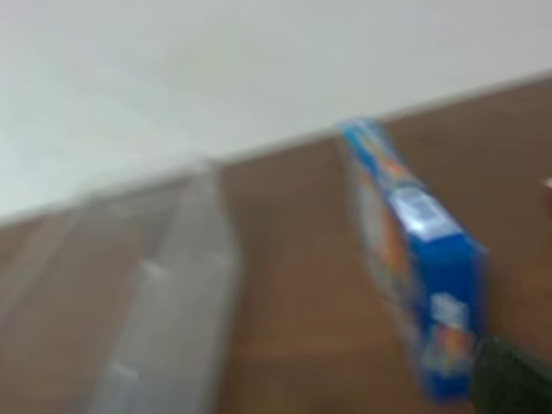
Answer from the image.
Which has the larger depth value, the spot at (59, 48) or the spot at (458, 375)?
spot at (59, 48)
Is the spot at (59, 96) located more distant from the camera compared to the spot at (489, 378)?
yes
When you look at this photo, can you tell me which of the two, the spot at (86, 92) or the spot at (162, 327), is positioned farther away from the camera that took it?
spot at (86, 92)
Estimate the camera's range to the spot at (99, 165). Report lengths in meters. Number only.
0.639
